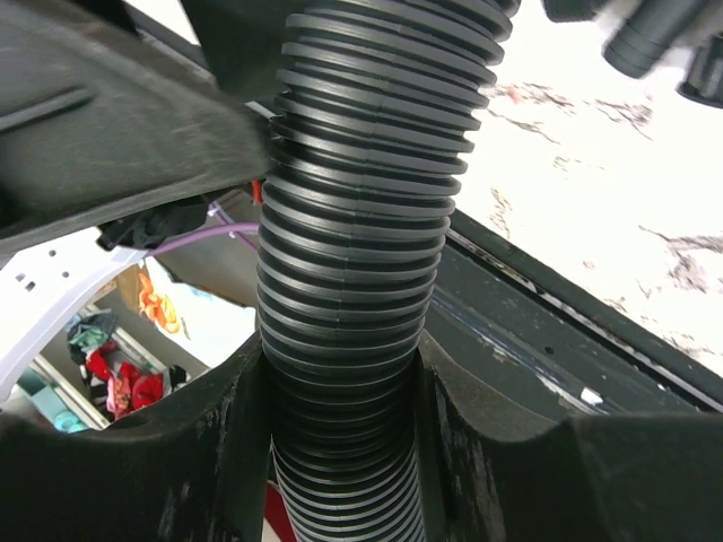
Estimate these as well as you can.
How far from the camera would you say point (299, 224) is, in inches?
Approx. 3.5 inches.
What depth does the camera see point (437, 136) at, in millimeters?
Approx. 87 millimeters.
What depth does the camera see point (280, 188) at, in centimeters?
Approx. 8.9 centimeters.
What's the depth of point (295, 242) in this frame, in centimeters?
Approx. 9.1 centimeters.
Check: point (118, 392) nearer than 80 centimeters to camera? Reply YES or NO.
NO.
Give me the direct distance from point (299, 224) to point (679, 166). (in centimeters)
Approx. 23.0 centimeters.
